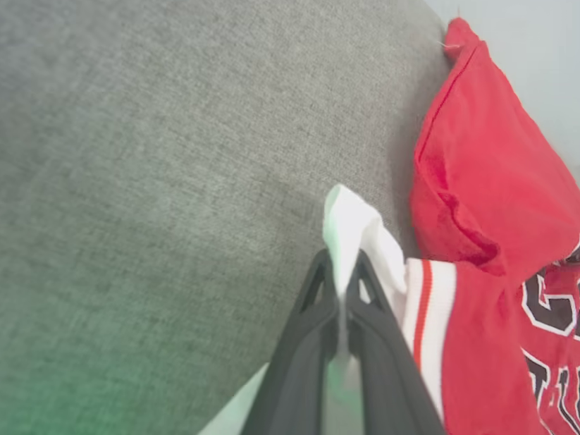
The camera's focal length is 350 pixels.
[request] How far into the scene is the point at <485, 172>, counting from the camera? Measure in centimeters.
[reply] Around 16.5 cm
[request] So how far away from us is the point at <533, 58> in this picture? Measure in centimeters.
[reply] Around 45.3 cm
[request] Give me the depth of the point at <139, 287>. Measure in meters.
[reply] Around 0.107 m
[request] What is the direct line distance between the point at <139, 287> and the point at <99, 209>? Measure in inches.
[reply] Around 1.0 in
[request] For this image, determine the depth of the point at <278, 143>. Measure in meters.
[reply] Around 0.138 m
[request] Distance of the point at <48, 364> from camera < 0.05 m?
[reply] No
